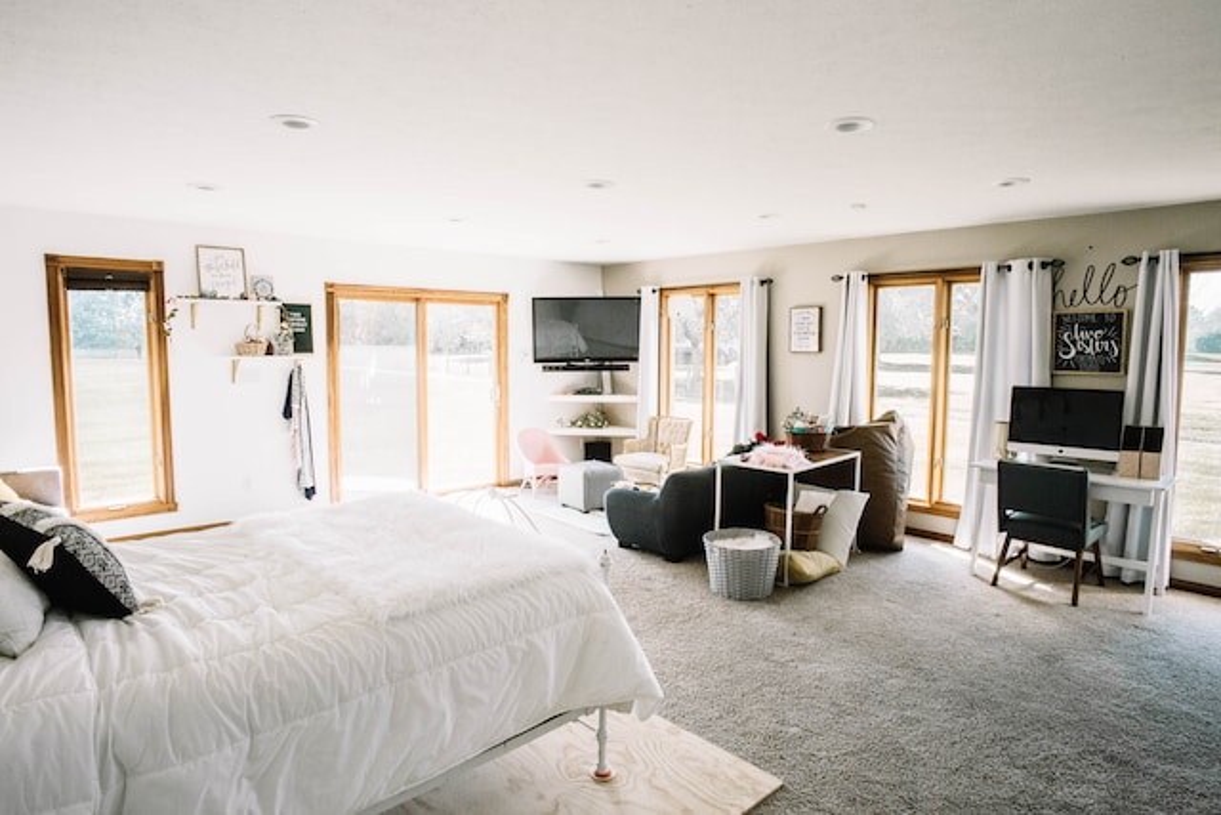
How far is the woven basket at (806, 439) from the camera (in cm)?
515.2
